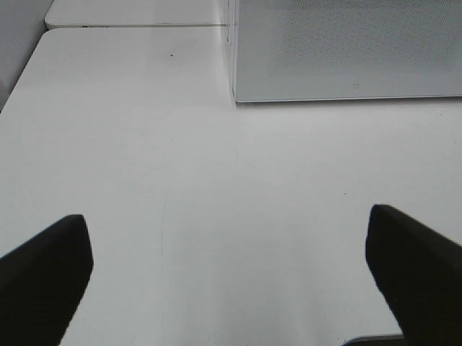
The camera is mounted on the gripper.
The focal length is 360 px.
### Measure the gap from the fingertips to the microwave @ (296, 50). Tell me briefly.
Straight-line range from the fingertips to the microwave @ (296, 50): 40.5 cm.

